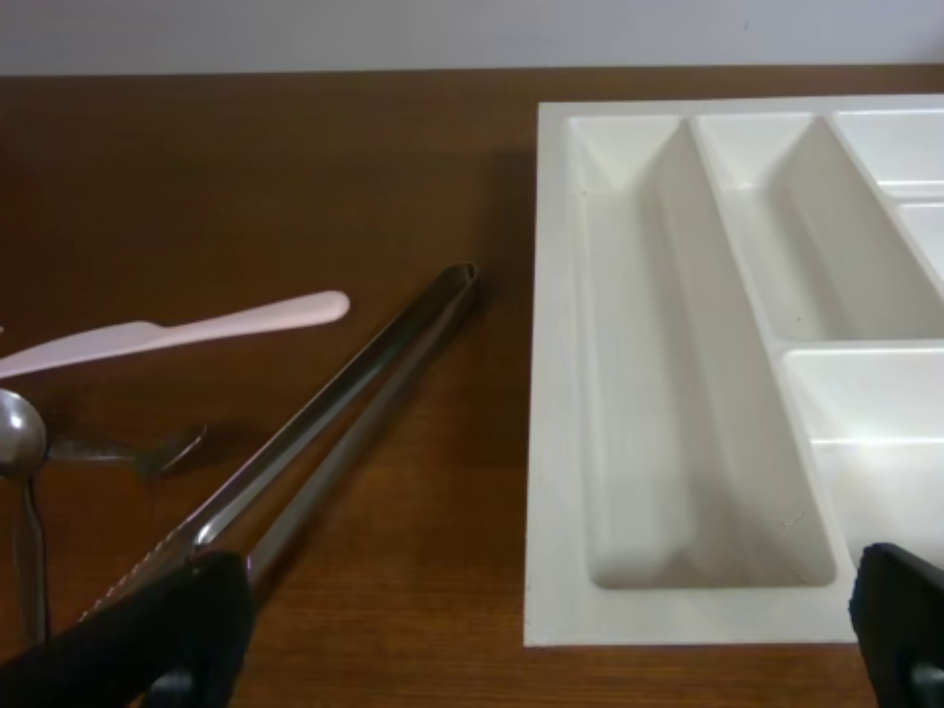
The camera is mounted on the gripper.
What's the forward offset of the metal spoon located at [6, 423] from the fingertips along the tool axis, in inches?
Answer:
approx. 6.1 inches
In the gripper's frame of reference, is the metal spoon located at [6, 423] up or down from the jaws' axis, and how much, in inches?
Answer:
2.8 inches down
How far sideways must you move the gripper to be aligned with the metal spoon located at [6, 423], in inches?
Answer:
9.1 inches left
